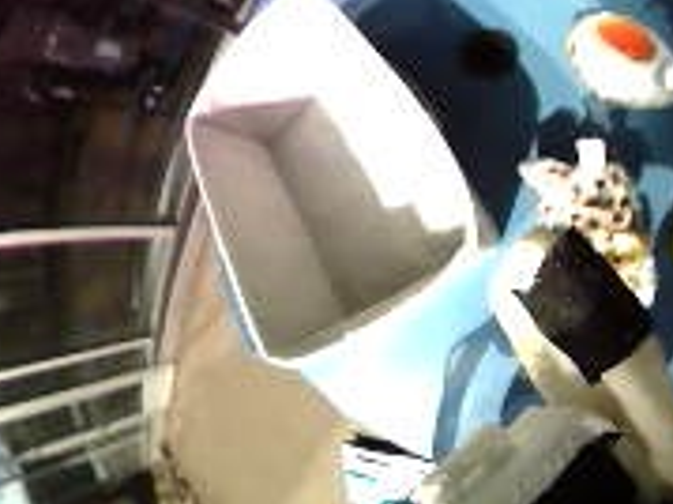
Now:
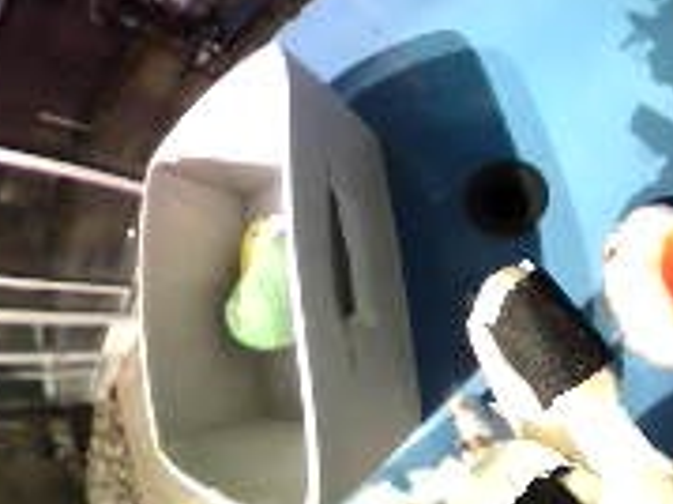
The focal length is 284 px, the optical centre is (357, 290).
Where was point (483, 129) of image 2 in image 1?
[453, 22]
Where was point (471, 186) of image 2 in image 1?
[462, 55]
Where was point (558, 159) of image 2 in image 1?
[516, 22]
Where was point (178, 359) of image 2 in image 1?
[264, 269]
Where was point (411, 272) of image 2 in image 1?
[444, 127]
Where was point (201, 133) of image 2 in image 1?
[231, 79]
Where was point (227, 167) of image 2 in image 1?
[256, 111]
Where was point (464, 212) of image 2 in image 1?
[465, 73]
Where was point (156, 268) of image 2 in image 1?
[221, 195]
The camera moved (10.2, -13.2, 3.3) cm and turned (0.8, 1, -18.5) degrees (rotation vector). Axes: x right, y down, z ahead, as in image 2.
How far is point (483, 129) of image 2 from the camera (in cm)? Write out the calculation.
Same point in image 1: (453, 22)
Lens distortion: too large to triangulate
Depth ~ 24.0 cm
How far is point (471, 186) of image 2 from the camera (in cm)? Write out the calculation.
Same point in image 1: (462, 55)
Lens distortion: too large to triangulate
Depth ~ 24.2 cm
